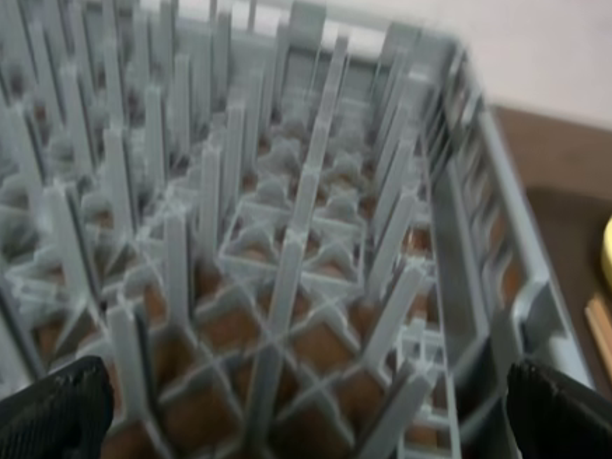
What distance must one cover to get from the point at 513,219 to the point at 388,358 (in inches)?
4.12

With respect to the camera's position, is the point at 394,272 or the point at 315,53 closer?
the point at 394,272

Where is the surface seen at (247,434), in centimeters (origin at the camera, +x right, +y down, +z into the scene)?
(-2.7, 9.6, 21.3)

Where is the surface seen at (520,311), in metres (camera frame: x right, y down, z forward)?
(0.096, 0.037, 0.204)

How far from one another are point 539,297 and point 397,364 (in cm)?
9.0

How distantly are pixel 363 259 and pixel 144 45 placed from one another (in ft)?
0.915

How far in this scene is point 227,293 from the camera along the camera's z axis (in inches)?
10.62

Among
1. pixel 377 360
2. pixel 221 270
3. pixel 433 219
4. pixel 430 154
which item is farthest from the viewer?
pixel 430 154

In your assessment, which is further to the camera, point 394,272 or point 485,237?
point 394,272

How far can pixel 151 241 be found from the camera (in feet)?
0.965

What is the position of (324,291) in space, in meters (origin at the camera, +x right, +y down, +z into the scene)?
(0.012, 0.040, 0.295)

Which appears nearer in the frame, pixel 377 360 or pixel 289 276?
pixel 289 276

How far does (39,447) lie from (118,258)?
0.720ft

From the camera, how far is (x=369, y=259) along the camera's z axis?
1.042 ft

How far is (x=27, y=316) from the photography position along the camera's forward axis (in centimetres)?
23.9

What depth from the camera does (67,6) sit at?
414mm

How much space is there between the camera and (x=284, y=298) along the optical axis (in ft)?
0.734

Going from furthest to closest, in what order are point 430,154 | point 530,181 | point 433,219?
point 530,181 → point 430,154 → point 433,219

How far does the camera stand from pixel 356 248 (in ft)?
1.065

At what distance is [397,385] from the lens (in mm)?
172

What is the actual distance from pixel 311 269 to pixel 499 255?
0.120 metres

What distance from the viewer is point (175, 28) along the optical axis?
0.415 m

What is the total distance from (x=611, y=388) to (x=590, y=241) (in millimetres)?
150
